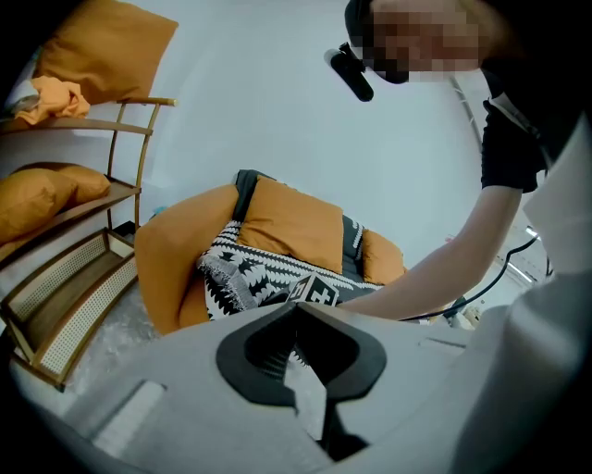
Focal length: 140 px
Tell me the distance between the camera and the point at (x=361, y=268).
75.7 centimeters
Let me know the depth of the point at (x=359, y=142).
79.0 centimeters
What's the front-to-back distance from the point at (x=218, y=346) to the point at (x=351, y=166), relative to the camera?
78.8 centimeters
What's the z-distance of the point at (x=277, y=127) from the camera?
68.7 centimeters
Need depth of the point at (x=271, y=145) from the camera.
71.5 centimeters
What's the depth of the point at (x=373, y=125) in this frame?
76.0 centimeters
